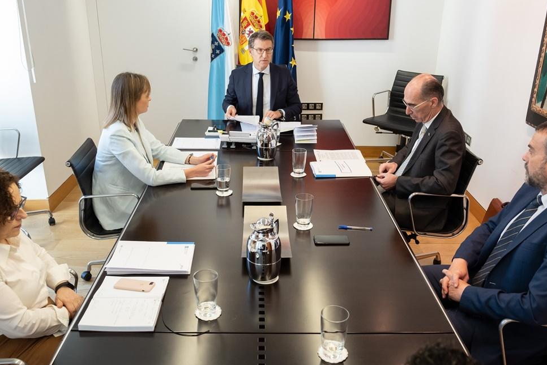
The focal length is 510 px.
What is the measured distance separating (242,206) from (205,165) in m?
0.47

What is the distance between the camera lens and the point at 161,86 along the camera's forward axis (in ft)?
18.0

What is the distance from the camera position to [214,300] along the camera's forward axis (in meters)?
1.63

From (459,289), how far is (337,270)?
0.59 m

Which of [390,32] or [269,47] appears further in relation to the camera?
[390,32]

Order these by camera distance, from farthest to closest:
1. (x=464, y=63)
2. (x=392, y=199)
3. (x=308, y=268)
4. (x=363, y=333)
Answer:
(x=464, y=63), (x=392, y=199), (x=308, y=268), (x=363, y=333)

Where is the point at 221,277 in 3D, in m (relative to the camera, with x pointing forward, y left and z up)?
(1.83, 0.19, -0.34)

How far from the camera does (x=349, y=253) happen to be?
203 cm

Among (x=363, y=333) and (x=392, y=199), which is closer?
(x=363, y=333)

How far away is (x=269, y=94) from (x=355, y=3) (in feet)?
5.98

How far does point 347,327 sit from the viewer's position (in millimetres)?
1551

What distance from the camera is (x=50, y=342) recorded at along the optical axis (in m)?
1.80

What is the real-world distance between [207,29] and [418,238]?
3.02 metres

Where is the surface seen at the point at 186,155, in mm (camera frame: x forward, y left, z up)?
(3094, 529, 167)

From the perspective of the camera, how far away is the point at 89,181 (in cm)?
298

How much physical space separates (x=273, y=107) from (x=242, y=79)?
12.9 inches

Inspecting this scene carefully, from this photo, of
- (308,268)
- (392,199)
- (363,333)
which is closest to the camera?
(363,333)

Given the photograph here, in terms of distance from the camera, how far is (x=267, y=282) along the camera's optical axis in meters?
1.80

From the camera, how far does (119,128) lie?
9.33 ft

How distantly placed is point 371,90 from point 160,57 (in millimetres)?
2282

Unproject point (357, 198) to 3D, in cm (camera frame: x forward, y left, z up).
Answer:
(256, -42, -8)

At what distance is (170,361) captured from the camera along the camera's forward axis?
1.43 meters
